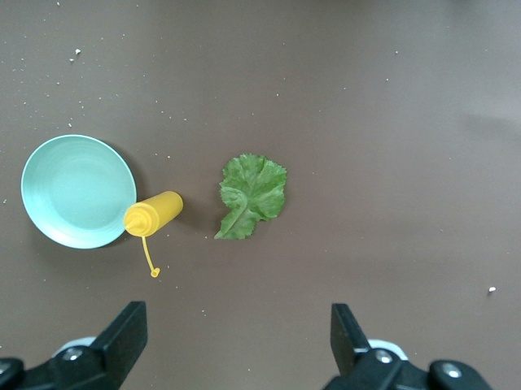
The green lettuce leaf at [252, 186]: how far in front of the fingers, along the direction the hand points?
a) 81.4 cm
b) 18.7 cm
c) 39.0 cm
c)
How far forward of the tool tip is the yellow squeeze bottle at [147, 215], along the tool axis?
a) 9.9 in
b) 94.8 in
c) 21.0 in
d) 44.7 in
a)
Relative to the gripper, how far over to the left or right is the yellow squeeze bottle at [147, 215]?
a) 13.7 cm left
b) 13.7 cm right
a)
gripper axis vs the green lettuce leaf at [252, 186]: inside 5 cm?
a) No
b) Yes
b)
